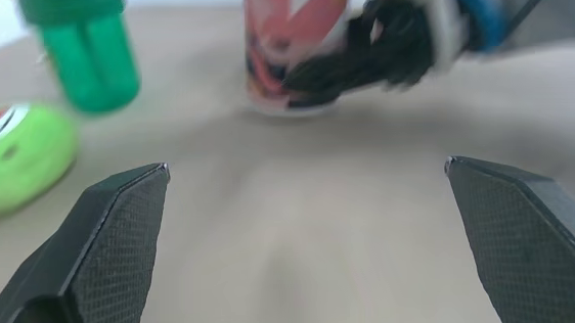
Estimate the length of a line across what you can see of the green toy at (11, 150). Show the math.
Real span ~ 6.9 cm
Opposite edges: (11, 105), (11, 210)
Apparent span = 210 - 105 = 105 px
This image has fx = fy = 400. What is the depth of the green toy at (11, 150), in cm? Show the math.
Depth = focal length * real span / apparent span = 400 * 6.9 / 105 = 26.3 cm
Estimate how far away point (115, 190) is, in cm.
7.3
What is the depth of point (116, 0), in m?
0.329
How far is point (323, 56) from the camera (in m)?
0.286
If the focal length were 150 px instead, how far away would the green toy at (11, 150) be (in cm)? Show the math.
Depth = focal length * real span / apparent span = 150 * 6.9 / 105 = 9.9 cm
